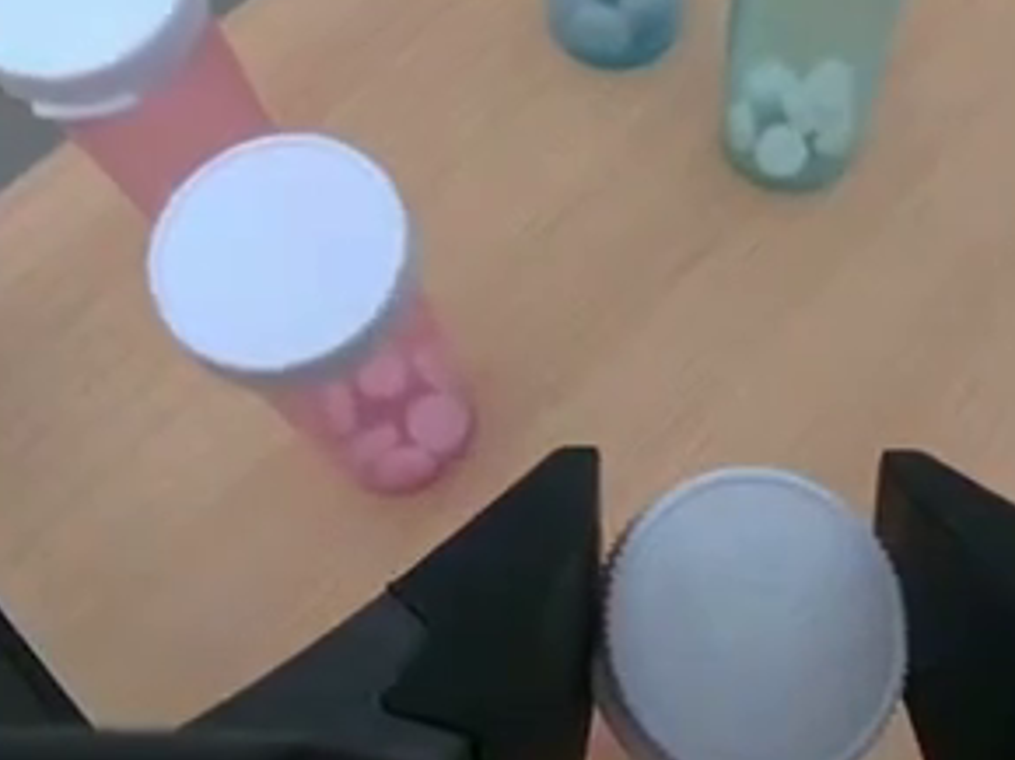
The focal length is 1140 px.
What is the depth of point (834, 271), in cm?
16.8
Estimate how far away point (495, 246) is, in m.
0.170
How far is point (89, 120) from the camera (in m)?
0.128
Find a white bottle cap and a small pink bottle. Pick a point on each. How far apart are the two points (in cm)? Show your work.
White bottle cap: pixel (754, 621), depth: about 8.4 cm
Small pink bottle: pixel (281, 260), depth: about 10.9 cm
Gap in the image plane: about 5.1 cm
Depth gap = 10.9 - 8.4 = 2.5 cm
Total distance = sqrt(gap in the image plane^2 + depth gap^2) = sqrt(5.1^2 + 2.5^2) = 5.7 cm
